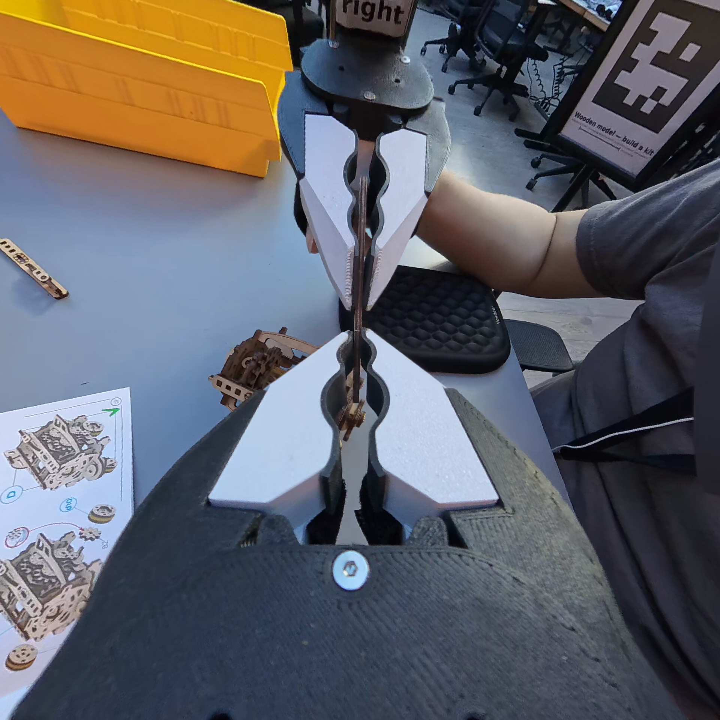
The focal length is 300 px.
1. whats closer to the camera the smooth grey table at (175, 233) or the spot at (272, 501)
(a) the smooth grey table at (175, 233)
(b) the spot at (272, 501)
b
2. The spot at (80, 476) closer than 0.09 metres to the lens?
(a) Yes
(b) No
b
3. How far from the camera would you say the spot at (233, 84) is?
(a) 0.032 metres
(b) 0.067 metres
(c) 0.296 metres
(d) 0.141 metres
c
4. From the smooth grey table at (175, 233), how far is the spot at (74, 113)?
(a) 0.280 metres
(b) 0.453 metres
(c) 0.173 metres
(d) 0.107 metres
c
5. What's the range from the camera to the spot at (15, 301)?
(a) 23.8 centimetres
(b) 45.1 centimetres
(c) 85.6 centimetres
a
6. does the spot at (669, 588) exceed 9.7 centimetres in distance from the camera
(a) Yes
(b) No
a
